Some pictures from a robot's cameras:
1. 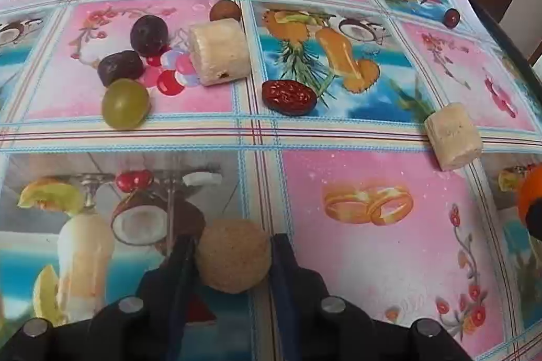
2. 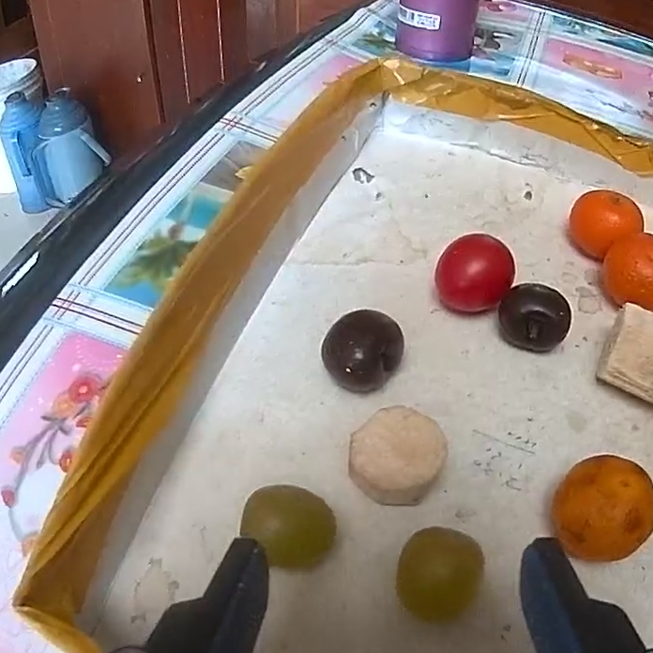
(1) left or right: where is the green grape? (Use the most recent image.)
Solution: right
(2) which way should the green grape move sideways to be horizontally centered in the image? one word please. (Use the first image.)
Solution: right
